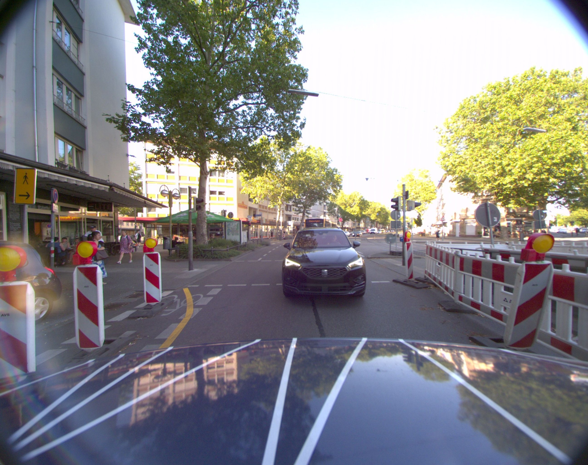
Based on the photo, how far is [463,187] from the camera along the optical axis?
27.9m

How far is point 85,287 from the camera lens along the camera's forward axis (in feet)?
8.10

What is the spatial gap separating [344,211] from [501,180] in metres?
48.5

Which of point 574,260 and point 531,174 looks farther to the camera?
point 531,174

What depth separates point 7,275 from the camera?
336cm

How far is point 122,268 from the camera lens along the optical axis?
9.27 metres

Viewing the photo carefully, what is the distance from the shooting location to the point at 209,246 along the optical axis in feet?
39.3

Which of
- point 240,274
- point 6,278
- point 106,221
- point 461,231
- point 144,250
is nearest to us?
point 6,278

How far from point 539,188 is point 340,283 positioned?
3684cm

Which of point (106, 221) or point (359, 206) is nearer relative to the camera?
point (106, 221)

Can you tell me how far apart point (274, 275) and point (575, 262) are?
7.43 meters

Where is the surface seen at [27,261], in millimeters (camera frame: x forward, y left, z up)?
(3559, 4621, -464)

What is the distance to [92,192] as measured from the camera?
10149 millimetres

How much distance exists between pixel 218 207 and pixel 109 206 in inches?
773

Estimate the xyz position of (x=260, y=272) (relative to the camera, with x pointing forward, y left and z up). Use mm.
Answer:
(8465, 1399, -1552)

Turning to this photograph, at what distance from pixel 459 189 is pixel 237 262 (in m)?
32.5

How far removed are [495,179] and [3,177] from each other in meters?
41.7

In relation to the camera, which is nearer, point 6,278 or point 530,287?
point 530,287

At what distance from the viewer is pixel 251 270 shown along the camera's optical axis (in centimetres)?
897

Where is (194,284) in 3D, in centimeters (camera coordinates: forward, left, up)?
(678, 331, -163)

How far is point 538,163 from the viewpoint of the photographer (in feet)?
72.6

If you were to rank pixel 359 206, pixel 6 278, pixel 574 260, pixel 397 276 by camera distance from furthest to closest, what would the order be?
pixel 359 206, pixel 397 276, pixel 574 260, pixel 6 278

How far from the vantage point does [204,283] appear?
683 centimetres
